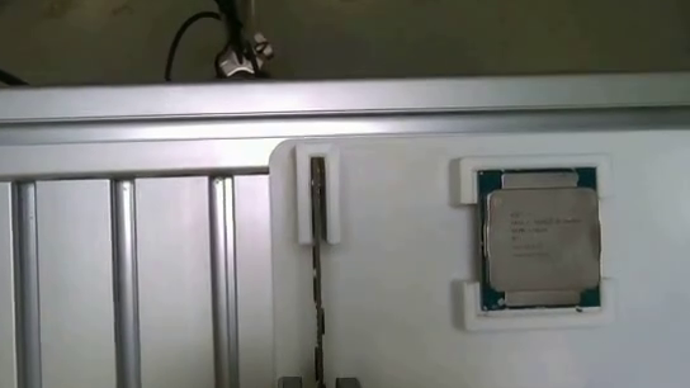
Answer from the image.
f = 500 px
Ignore everything else; how wide is the square silver processor chip? Reply in plain English. It measures about 4.2 centimetres.
how far away is the square silver processor chip from the camera in this shot
Reply in plain English. Looks like 18.2 centimetres.
